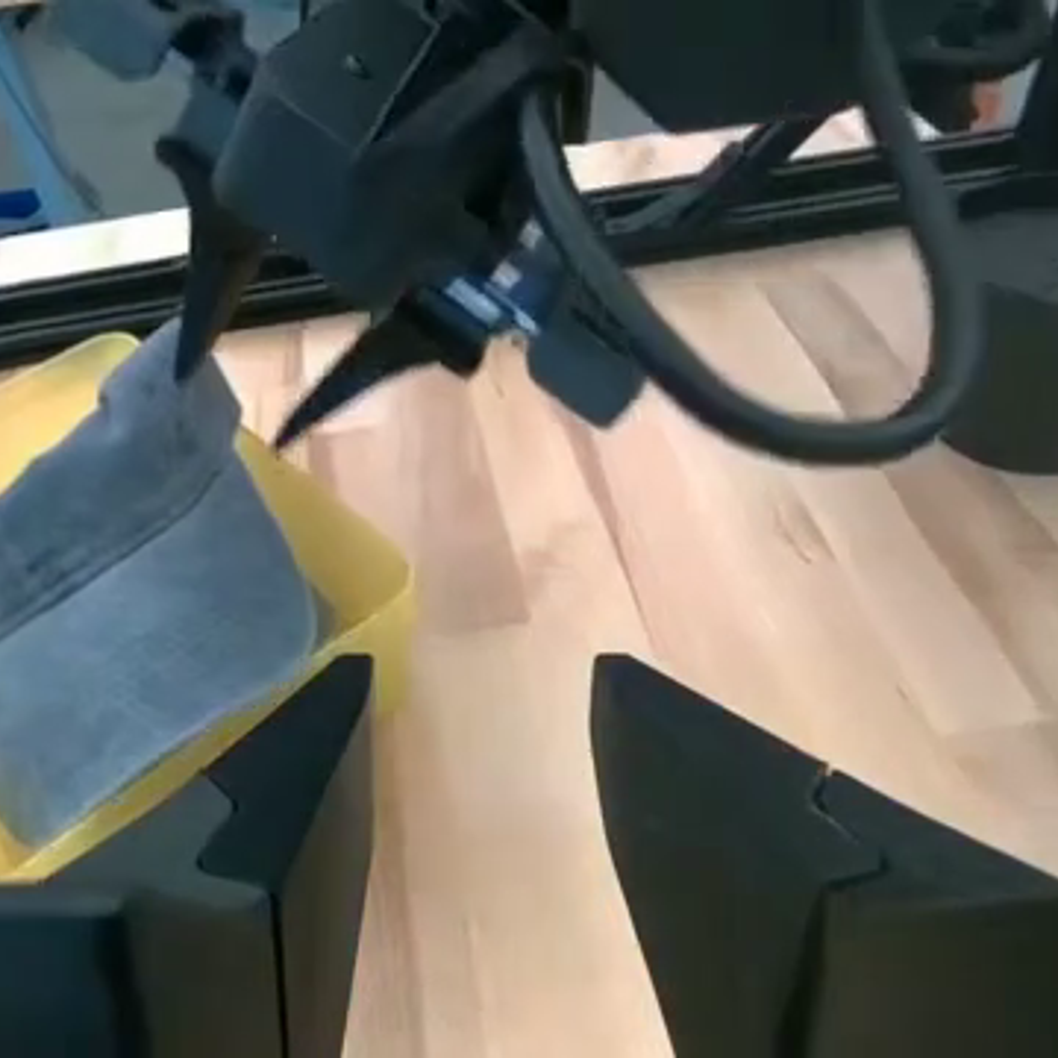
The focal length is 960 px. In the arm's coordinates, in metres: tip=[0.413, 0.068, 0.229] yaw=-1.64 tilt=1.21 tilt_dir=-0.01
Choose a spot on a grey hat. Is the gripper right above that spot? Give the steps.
Grey hat: at (89, 589)
Spot straight below the gripper: below the image
Offset right in the image ≈ -0.143 m
Offset up in the image ≈ 0.174 m
Image right, in the arm's axes = (cos(yaw), sin(yaw)) = (cos(-1.64), sin(-1.64)) = (-0.069, -0.998)
Image up, in the arm's axes = (-sin(yaw), cos(yaw)) = (0.998, -0.069)
Move = offset right · image right + offset up · image up = -0.143 · (-0.069, -0.998) + 0.174 · (0.998, -0.069) = (0.184, 0.131) m
New position = tip + move = (0.413, 0.068) + (0.184, 0.131) = (0.597, 0.199) m
Length of the move = √(0.184² + 0.131²) = 0.226 m
Lined up (within 0.02 m)? 0.226 ≥ 0.02, so no
